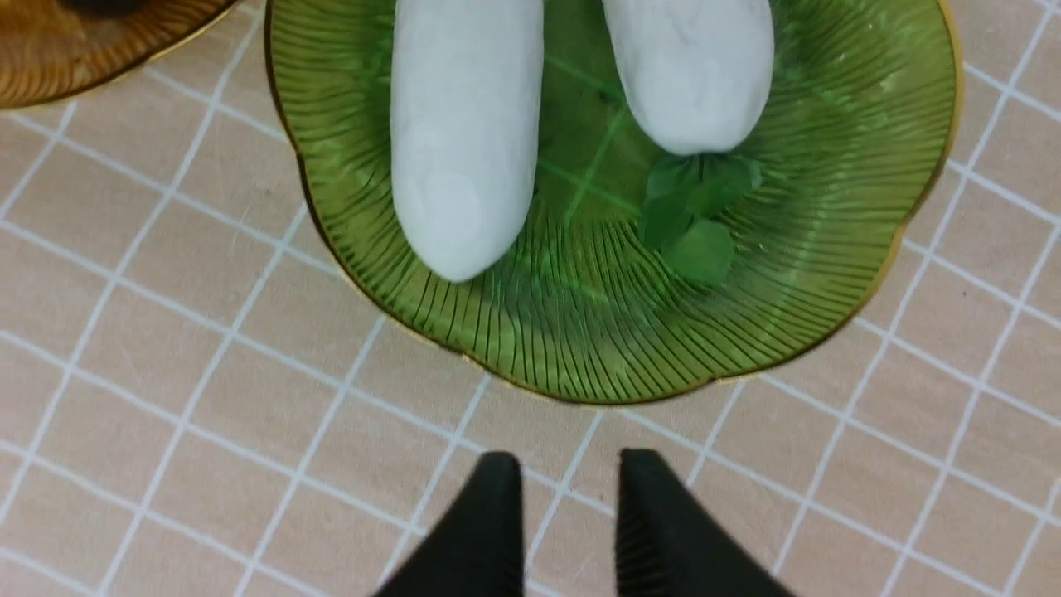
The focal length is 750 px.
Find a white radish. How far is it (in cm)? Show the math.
Location: (469, 42)
Endpoints: (391, 139), (537, 142)
Span in the image = sqrt((537 - 391)**2 + (142 - 139)**2) = 146 px
True span ~ 5.2 cm
Depth = focal length * true span / span in the image = 750 * 5.2 / 146 = 26.7 cm
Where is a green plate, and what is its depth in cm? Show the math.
Location: (580, 320)
Endpoints: (613, 59), (613, 404)
Span in the image = 404 - 59 = 345 px
True span ~ 14.4 cm
Depth = focal length * true span / span in the image = 750 * 14.4 / 345 = 31.3 cm
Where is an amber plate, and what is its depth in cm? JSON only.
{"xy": [71, 48], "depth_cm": 28.4}
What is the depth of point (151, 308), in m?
0.295
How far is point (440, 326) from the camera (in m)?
0.282
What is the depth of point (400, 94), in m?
0.261
